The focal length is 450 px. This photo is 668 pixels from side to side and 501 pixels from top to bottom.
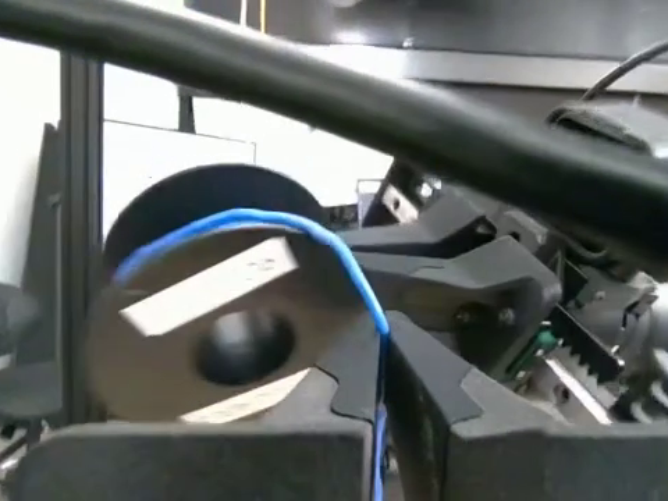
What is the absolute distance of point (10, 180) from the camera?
7.998 ft

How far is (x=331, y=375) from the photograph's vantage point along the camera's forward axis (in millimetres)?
71

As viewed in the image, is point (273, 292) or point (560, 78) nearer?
point (273, 292)

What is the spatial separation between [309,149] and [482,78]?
1.271 metres

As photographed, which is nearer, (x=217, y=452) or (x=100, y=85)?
(x=217, y=452)

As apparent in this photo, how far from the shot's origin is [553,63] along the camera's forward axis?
2992mm

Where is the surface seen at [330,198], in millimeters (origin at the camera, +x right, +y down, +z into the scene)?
(-23, -372, 3220)

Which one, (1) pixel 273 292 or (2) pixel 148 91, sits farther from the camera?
(2) pixel 148 91

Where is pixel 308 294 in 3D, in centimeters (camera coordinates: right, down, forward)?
(-0.8, 1.4, 14.0)

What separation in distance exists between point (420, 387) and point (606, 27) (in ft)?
12.301

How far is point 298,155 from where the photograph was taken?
3226mm

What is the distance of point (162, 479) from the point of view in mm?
35

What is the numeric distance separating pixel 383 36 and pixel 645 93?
1843 mm

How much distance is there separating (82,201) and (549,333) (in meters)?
0.501

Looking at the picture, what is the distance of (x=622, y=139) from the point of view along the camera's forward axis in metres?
0.164

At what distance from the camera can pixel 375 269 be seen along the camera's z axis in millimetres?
146

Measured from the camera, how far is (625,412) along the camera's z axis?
5.64 inches

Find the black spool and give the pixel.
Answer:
[208, 313]
